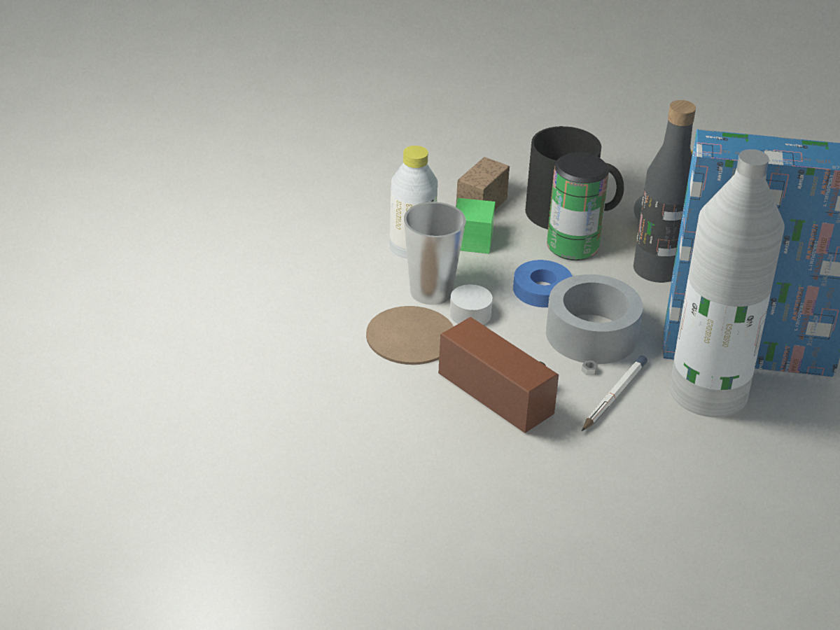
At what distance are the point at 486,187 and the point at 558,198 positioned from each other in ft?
0.379

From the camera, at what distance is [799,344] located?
180.6cm

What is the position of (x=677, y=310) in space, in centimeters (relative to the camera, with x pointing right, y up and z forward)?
(28.9, 0.5, 179.9)

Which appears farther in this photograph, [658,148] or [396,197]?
[658,148]

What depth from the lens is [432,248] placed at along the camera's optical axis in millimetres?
1847

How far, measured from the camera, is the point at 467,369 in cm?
176.3

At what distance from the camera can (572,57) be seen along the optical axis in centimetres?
239.9

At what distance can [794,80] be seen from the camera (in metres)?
2.366

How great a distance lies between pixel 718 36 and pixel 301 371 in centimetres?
101.6

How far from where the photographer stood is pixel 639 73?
2.368 metres

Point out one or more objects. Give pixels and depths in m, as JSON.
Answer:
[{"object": "bottle", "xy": [665, 197], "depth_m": 1.885}]

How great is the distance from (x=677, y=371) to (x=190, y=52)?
97.9 centimetres

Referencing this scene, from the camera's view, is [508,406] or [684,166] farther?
[684,166]

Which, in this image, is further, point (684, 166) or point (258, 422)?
point (684, 166)

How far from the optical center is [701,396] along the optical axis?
175.3 centimetres

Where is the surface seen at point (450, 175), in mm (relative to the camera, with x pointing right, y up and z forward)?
(41, 186, 2132)

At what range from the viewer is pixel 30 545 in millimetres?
1580

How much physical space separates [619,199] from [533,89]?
1.184 feet
